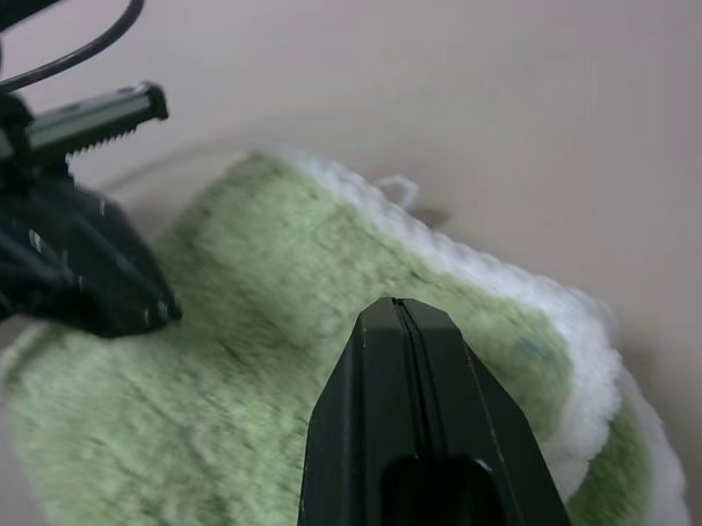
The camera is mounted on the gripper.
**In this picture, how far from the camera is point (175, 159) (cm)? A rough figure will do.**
22 cm

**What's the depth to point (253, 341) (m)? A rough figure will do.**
0.12 m

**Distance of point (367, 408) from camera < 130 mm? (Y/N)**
Y

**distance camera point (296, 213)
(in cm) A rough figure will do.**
15 cm

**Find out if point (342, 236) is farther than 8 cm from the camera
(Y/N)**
Y

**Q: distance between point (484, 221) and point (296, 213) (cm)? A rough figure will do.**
7 cm

